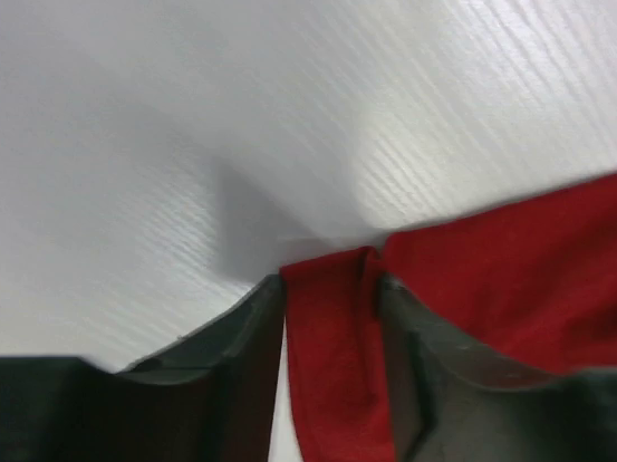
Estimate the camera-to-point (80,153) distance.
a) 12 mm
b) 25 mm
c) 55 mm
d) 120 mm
d
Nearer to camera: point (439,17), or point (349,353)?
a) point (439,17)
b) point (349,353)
a
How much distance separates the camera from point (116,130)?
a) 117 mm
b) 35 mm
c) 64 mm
a
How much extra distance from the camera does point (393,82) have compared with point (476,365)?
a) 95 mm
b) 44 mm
b
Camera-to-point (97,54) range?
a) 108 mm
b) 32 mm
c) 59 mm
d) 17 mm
a
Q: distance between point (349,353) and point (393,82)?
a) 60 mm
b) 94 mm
b
